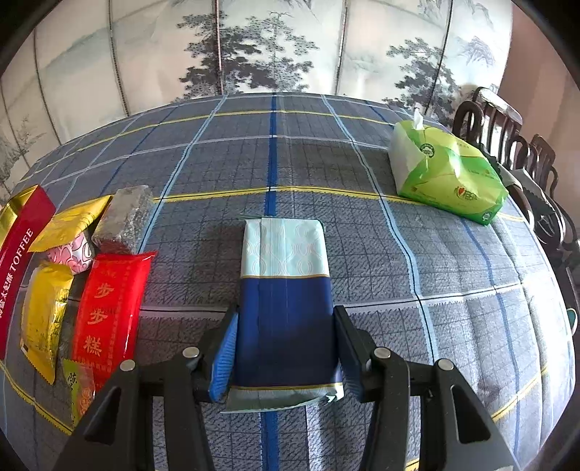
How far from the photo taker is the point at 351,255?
153mm

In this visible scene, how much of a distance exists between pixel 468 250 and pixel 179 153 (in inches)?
13.30

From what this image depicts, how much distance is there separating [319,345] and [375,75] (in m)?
1.096

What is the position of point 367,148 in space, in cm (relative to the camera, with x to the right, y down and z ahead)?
(10.6, -13.3, 25.4)

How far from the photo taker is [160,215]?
17.3 centimetres

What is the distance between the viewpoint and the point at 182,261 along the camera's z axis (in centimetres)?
14.7

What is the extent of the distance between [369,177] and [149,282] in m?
0.223

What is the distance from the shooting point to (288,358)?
3.72 inches

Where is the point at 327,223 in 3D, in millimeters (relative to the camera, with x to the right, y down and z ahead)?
(32, -22, 171)

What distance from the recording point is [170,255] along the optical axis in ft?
0.489

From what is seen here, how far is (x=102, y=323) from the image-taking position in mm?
101

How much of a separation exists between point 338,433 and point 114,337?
13.9 cm

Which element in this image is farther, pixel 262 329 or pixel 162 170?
pixel 162 170

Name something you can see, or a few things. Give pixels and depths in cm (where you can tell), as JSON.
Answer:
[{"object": "dark wrapped block", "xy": [125, 219], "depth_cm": 13.4}, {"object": "pink-patterned sweet", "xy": [74, 253]}, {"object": "green tissue pack", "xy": [446, 177], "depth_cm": 16.1}, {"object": "red packet", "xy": [109, 308], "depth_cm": 10.8}]

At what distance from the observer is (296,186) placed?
196 millimetres

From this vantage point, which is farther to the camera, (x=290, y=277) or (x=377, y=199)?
(x=377, y=199)

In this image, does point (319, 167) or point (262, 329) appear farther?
point (319, 167)

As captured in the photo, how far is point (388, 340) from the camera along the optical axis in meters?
0.114
